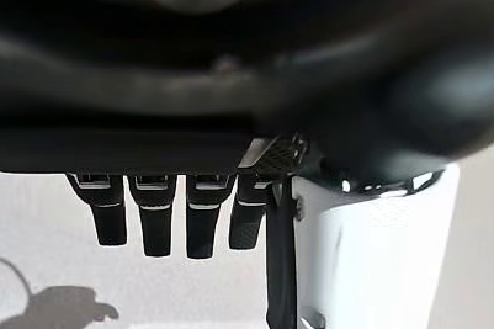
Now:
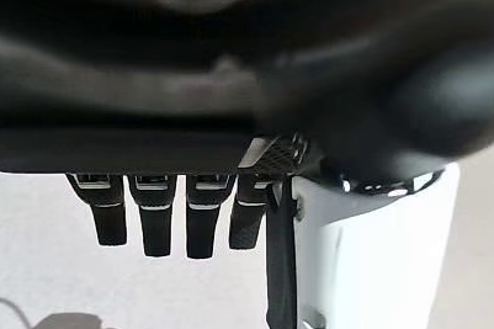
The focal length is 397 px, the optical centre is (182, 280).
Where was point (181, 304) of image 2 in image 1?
[135, 279]
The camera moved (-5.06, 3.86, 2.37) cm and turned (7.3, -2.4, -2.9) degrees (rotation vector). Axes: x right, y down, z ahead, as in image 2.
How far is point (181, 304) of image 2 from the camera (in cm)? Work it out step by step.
In image 1: (135, 279)
Lens distortion: small
Without the rotation = (135, 279) rotated by (-7.3, 2.4, 2.9) degrees = (150, 328)
Parallax in x = 150 - 181 = -31 px
Pixels from centre = 150 - 182 = -32 px
Depth = (focal length × move right - pixels from centre × move ahead) / parallax = (397 × (-5.06) - (-32) × 2.37) / (-31) = (-2008.82 - (-75.84)) / (-31) = -1932.98 / (-31) = 62.4 cm
